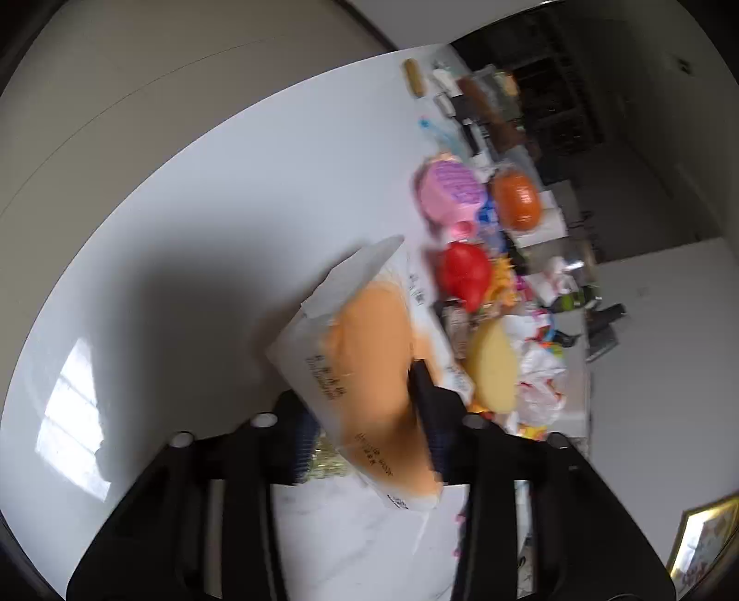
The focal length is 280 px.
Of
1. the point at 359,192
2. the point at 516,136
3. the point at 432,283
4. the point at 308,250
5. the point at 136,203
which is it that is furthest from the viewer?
the point at 516,136

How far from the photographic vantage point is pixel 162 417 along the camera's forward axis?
0.275 feet

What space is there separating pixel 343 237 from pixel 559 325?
1.576 feet

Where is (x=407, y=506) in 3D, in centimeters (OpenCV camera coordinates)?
(1.7, 10.1, 11.2)

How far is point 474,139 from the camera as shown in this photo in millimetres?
365

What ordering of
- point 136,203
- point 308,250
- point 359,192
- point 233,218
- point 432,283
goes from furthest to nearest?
point 432,283 > point 359,192 > point 308,250 > point 233,218 > point 136,203

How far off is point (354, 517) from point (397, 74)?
45.6cm

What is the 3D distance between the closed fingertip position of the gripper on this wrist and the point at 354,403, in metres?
0.04

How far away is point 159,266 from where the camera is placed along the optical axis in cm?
9.3

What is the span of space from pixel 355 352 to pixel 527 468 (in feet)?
0.22

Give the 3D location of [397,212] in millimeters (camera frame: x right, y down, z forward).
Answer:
(21, -70, 218)

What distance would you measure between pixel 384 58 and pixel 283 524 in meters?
0.47

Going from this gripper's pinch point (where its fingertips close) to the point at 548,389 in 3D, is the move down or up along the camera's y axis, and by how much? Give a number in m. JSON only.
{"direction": "down", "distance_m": 0.041}

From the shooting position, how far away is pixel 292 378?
96mm

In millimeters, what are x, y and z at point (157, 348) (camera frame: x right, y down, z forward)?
(-85, 19, 89)

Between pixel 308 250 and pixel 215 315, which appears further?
pixel 308 250

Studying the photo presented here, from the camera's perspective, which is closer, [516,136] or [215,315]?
[215,315]

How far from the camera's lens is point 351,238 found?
0.18 meters

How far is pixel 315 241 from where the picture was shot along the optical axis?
0.16 m

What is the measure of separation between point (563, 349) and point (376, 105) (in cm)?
48.0

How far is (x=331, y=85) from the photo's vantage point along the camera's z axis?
0.19 meters

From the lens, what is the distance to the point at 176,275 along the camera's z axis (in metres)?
0.10

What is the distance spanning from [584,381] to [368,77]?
532 millimetres

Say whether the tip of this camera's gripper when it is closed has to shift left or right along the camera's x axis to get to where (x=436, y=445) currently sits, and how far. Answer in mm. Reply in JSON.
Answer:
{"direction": "right", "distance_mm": 19}

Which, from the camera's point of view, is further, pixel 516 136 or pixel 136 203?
pixel 516 136

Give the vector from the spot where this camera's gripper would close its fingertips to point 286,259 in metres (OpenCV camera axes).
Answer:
(-0.044, -0.056, 0.011)

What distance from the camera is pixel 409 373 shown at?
11.2 cm
